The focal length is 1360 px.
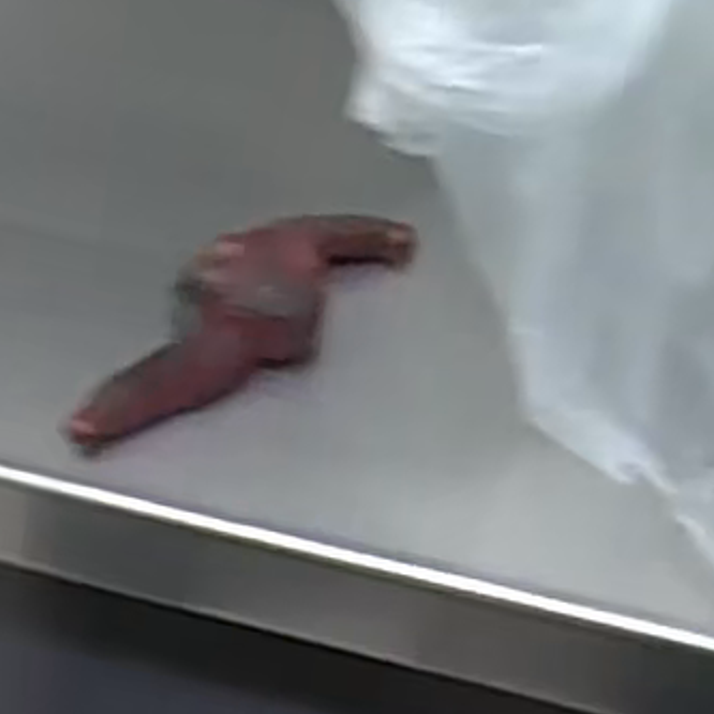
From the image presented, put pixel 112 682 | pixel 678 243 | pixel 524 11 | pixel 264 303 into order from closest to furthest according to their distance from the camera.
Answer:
1. pixel 524 11
2. pixel 678 243
3. pixel 264 303
4. pixel 112 682

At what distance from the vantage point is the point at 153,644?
28.71 inches

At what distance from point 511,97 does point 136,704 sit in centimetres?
51.5

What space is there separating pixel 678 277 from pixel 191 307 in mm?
153

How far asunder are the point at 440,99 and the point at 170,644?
497mm

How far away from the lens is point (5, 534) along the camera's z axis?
0.74m

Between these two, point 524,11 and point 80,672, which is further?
point 80,672

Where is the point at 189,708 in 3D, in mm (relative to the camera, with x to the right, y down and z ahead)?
(-91, 192, 726)

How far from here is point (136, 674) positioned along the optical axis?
729 mm

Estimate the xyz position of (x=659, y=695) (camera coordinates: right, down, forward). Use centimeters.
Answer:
(16.2, 18.3, 73.7)

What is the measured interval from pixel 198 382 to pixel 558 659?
38.2 cm

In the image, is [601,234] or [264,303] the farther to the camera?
[264,303]

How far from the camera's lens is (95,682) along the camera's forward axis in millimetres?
729

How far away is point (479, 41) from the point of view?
29.1cm

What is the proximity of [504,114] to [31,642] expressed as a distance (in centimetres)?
52.3

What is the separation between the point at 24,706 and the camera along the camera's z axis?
0.73m

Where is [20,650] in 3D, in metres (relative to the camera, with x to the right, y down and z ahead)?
(-0.186, 0.162, 0.731)

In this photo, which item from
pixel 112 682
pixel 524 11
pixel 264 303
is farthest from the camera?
pixel 112 682

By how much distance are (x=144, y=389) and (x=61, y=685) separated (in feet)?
1.26

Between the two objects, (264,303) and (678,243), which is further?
(264,303)

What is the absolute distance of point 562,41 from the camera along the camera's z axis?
295mm

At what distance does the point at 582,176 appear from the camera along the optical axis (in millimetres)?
357

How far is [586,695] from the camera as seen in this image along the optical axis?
72.8 centimetres
